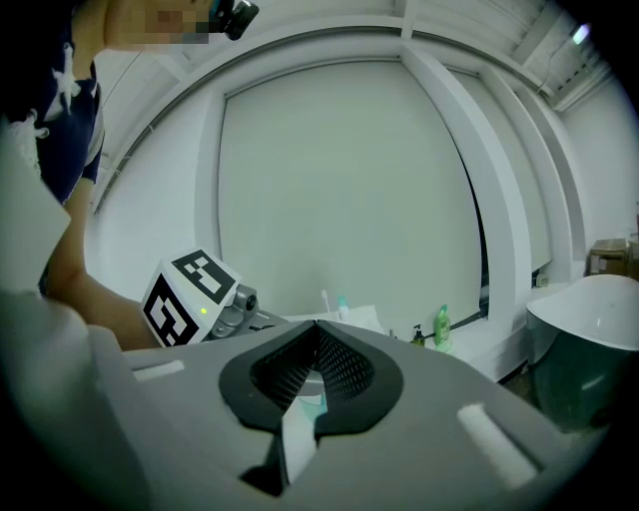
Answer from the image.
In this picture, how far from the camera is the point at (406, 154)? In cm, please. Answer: 68.5 centimeters
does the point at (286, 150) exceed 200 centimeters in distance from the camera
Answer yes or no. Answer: no
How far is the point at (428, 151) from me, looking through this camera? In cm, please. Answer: 66.7 centimeters
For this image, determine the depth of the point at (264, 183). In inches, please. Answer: 30.8 inches
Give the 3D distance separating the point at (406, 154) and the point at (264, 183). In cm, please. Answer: 81.9 centimeters
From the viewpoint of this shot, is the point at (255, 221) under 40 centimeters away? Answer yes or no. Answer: no
